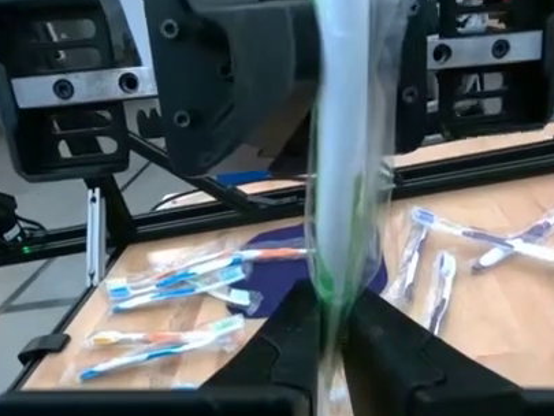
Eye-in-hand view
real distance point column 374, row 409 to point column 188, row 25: 106 millimeters.
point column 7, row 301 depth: 2490 millimeters.
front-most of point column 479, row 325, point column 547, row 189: Point column 479, row 325.
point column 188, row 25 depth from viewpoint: 124 millimeters.
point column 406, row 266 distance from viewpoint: 502 millimeters.
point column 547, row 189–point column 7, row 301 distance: 2737 millimeters.
